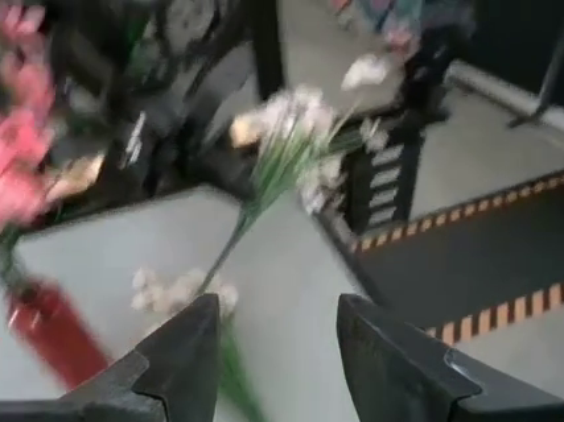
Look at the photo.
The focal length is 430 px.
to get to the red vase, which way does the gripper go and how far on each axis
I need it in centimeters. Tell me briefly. Should be 17.1 centimetres to the left, 12.8 centimetres down and 21.1 centimetres forward.
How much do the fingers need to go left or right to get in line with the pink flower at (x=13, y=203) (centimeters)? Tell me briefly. Best guess: 10.2 centimetres to the left.
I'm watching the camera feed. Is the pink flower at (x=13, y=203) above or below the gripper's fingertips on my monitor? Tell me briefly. The pink flower at (x=13, y=203) appears above the gripper's fingertips in the camera image.
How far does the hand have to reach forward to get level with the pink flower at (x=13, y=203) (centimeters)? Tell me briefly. Roughly 7.2 centimetres ahead of the tips.
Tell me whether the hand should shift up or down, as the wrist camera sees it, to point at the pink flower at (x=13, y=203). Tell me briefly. It has to go up to point at the pink flower at (x=13, y=203).
